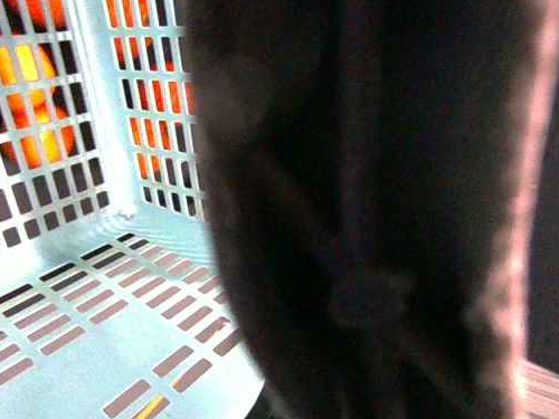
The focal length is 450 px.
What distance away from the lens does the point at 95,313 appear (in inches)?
10.77

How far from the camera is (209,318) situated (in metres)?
0.27

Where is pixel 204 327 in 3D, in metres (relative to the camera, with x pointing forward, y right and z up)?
(0.260, -0.044, -0.069)

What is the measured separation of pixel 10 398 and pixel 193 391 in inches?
3.57

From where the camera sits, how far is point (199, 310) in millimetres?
272

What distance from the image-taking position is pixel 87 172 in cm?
33.4

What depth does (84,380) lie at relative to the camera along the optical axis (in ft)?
0.76

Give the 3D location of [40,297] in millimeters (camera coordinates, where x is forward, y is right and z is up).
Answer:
(289, -153, -57)

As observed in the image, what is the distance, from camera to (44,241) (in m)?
0.32

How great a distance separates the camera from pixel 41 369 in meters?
0.24

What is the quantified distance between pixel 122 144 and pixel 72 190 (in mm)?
49

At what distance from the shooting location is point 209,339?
25.2 centimetres

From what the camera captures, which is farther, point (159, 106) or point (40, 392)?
point (159, 106)

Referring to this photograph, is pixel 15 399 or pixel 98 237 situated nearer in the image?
pixel 15 399

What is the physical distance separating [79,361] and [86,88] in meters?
0.19

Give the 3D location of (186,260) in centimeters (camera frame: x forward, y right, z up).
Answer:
(31.3, -6.5, -3.6)

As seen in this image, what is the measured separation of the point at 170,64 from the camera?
297 millimetres

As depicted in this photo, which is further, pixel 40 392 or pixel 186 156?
pixel 186 156

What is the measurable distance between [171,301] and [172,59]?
15.6 cm

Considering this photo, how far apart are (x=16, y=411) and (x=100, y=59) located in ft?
0.74

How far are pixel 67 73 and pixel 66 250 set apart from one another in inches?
4.94
